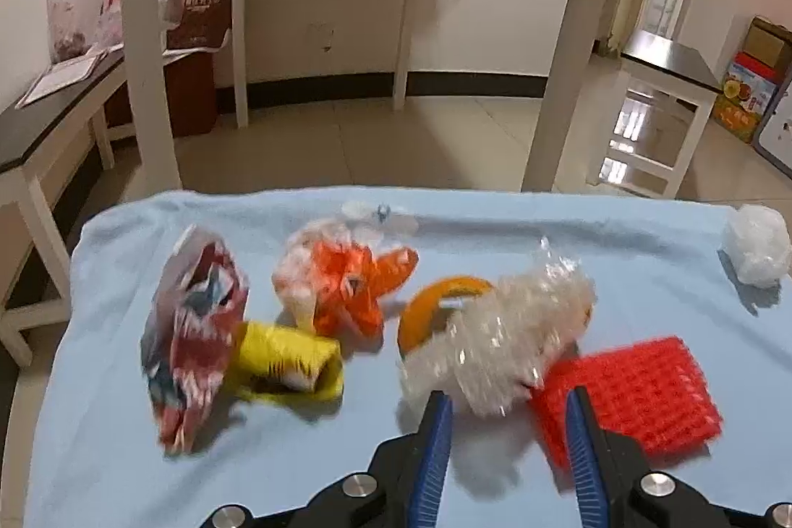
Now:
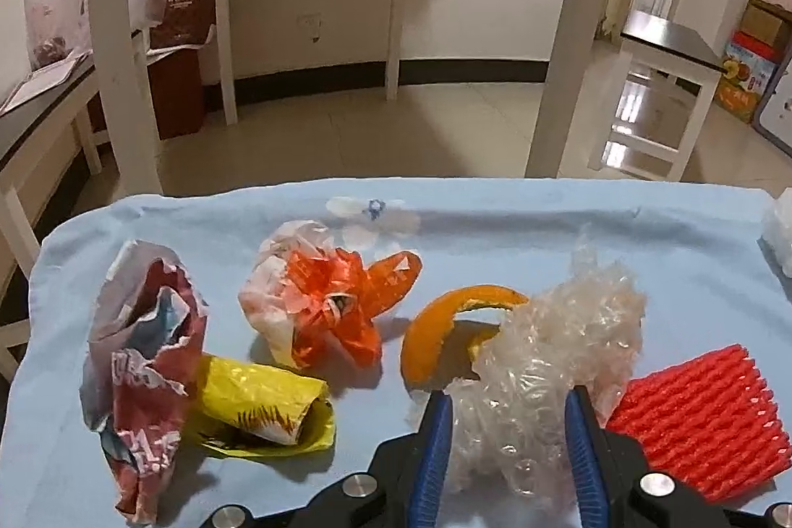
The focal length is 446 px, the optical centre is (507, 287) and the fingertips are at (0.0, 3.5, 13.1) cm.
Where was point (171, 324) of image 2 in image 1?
[217, 293]
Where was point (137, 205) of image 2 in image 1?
[176, 199]
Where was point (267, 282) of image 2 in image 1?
[295, 266]
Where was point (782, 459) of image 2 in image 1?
[710, 425]
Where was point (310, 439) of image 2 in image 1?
[324, 388]
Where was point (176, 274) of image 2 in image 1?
[223, 255]
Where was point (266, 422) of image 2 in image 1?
[291, 371]
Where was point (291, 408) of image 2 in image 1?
[312, 358]
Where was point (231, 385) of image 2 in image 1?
[263, 342]
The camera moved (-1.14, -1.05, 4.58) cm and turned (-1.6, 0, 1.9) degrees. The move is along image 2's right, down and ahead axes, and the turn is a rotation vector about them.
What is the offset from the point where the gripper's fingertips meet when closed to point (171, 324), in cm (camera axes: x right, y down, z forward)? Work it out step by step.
Same point in image 1: (217, 293)
Lens distortion: too large to triangulate
Depth by eye: about 12.1 cm
Right of the camera: about -11.6 cm
Down from the camera: about 1.3 cm
Offset = (right, down, depth) - fingertips = (-11.6, 1.3, 12.1) - (0.0, 3.5, 13.1) = (-11.6, -2.2, -1.0) cm
Would closing now pinch that exact spot? no
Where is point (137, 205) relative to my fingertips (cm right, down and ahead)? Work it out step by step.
Same point in image 1: (176, 199)
Lens distortion: too large to triangulate
Depth by eye: about 18.7 cm
Right of the camera: about -21.4 cm
Down from the camera: about -4.8 cm
Offset = (right, down, depth) - fingertips = (-21.4, -4.8, 18.7) - (0.0, 3.5, 13.1) = (-21.4, -8.3, 5.6) cm
Would closing now pinch that exact spot? no
